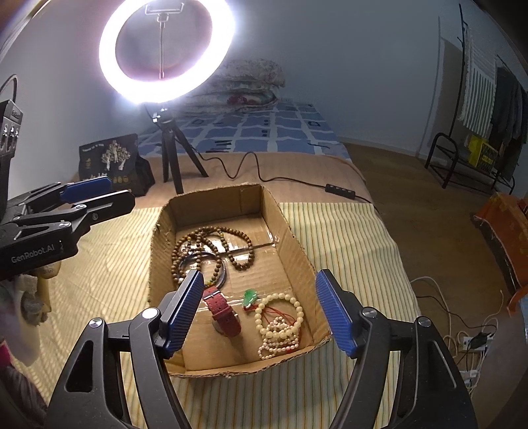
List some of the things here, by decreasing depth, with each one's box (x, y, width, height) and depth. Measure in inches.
black inline remote: [325, 183, 31, 17]; 16.0 in
black bag: [79, 134, 76, 63]; 15.3 in
brown bead necklace: [171, 226, 83, 61]; 11.6 in
cardboard box: [149, 184, 181, 193]; 11.3 in
green jade pendant: [243, 289, 15, 20]; 9.5 in
red watch: [203, 286, 38, 52]; 6.9 in

